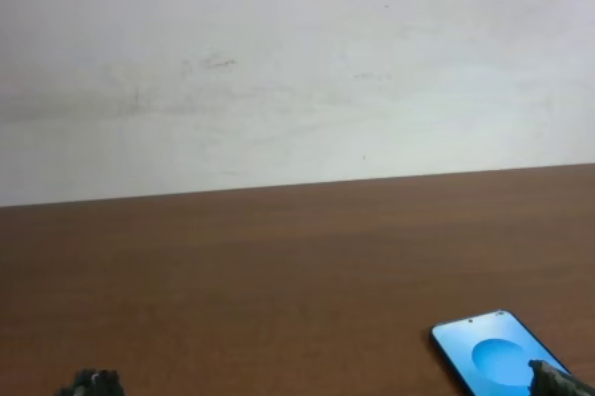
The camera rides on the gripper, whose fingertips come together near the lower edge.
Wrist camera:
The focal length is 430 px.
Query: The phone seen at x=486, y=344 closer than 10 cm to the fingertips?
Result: No.
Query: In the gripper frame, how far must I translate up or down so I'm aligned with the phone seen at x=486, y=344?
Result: Down by 14.6 cm.
